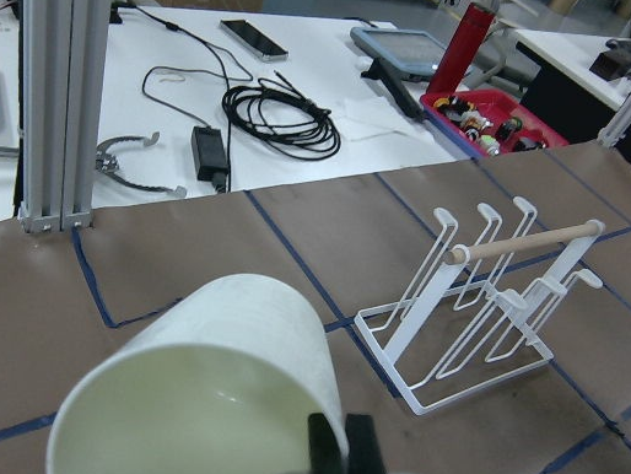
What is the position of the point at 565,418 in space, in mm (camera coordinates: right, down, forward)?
(311, 225, 710)

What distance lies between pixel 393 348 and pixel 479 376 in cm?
15.3

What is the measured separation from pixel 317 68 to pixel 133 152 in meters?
0.712

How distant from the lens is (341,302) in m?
0.736

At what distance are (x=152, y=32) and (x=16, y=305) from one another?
37.95 inches

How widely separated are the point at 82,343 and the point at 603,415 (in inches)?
25.16

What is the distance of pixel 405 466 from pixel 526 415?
0.205 m

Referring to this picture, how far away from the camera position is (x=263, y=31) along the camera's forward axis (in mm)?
1619

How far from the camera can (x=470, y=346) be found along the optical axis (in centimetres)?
75.7

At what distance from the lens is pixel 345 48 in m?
1.693

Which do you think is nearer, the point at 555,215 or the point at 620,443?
the point at 620,443

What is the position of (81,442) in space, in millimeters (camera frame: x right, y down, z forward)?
(-71, 62, 170)

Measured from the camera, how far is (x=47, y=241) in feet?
2.109

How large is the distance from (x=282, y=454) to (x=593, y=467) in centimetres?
60.0

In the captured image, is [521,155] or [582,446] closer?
[582,446]

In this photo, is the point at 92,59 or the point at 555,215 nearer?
the point at 92,59

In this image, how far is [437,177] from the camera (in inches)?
43.40

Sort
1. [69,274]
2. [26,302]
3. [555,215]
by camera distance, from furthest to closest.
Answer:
[555,215] > [69,274] > [26,302]

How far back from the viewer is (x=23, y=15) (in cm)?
47.8

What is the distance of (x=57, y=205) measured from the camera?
61.7 cm

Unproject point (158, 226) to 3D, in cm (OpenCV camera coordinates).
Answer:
(-20.4, -1.4, 73.8)

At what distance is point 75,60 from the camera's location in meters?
0.516

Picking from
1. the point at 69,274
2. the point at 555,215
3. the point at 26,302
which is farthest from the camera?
the point at 555,215
